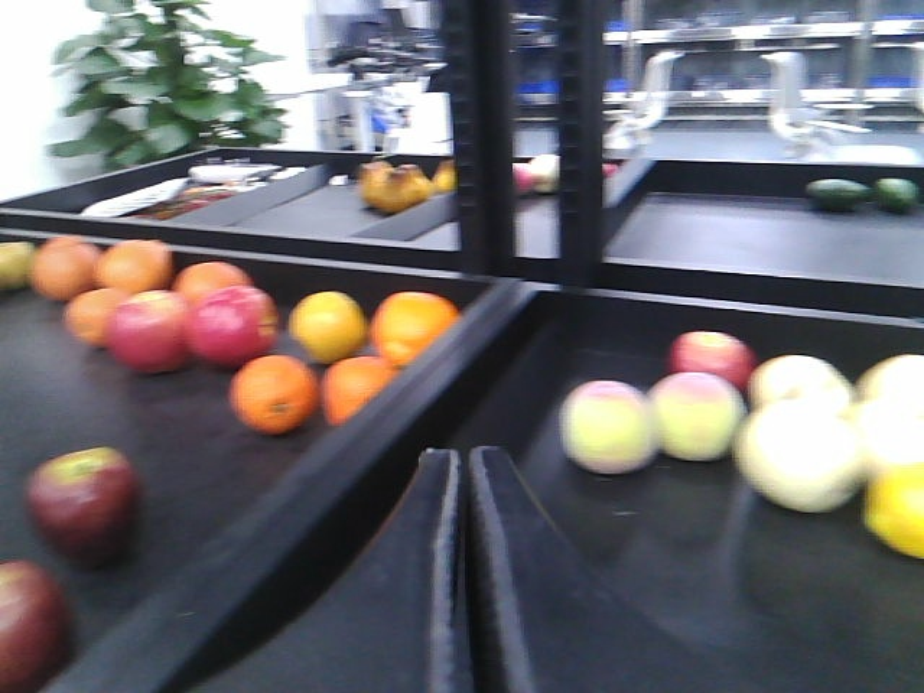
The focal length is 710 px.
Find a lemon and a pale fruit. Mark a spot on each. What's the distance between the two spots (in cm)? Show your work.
Lemon: at (328, 325), depth: about 79.6 cm
Pale fruit: at (797, 451), depth: about 52.9 cm
Difference in the image plane: about 40.4 cm
Depth difference = 79.6 - 52.9 = 26.7 cm
Distance = sqrt(difference in the image plane^2 + depth difference^2) = sqrt(40.4^2 + 26.7^2) = 48.4 cm
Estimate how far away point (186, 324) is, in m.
0.818
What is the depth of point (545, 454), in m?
0.642
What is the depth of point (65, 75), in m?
2.803
